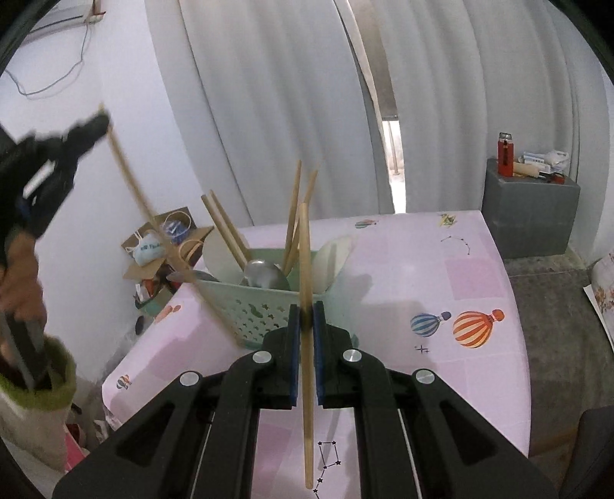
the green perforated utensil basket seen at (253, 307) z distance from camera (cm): 25
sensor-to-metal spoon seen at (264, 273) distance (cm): 24
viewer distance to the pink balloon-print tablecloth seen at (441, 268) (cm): 36
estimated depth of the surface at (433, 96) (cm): 80
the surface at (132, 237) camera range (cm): 116
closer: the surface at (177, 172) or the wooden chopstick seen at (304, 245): wooden chopstick seen at (304, 245)
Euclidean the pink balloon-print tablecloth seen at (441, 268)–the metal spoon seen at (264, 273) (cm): 30
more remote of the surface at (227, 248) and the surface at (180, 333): surface at (180, 333)
